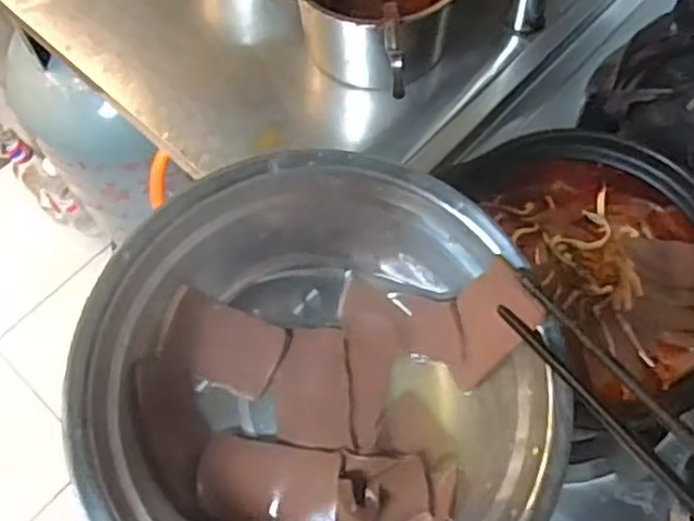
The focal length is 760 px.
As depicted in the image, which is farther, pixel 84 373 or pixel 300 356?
pixel 300 356

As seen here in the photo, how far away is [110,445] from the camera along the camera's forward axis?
297 mm

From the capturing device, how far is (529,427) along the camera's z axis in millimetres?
321

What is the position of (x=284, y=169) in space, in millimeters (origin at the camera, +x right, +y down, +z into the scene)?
(-26, -39, 327)

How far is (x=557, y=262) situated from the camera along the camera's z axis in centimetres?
48.3

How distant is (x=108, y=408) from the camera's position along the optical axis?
0.302 metres

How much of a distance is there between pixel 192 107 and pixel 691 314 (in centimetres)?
44.6

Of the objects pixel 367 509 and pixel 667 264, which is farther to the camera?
pixel 667 264

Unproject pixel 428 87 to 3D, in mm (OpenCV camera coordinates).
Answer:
(82, -173, 749)

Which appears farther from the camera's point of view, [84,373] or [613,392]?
[613,392]

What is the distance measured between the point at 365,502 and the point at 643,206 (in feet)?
0.965

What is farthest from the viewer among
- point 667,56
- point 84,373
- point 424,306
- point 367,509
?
point 667,56

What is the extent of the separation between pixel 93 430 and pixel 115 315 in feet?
0.145

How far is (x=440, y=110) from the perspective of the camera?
708 mm

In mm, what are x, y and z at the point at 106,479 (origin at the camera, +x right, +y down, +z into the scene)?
(-87, 79, 288)

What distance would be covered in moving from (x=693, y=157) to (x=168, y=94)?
0.462 meters

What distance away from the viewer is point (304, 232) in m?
0.362

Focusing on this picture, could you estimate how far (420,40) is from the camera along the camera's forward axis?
2.150 ft

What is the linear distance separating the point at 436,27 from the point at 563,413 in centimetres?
44.2

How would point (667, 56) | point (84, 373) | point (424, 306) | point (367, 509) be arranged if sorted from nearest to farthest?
point (84, 373)
point (367, 509)
point (424, 306)
point (667, 56)

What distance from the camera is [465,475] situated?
1.105 feet

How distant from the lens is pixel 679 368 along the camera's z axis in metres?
0.463
